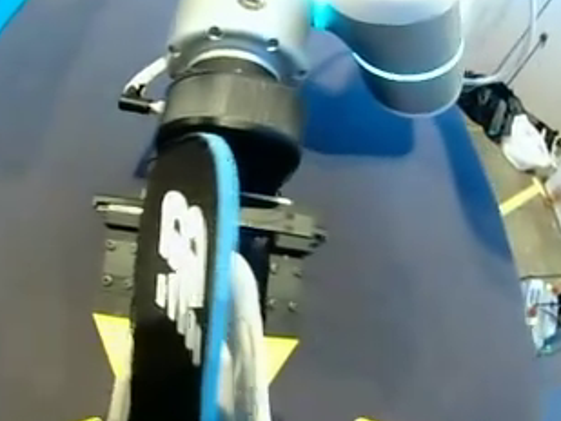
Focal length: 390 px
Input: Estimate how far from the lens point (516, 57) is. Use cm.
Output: 189
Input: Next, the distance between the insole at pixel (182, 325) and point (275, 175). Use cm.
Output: 9
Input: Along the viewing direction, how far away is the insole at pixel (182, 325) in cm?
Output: 13
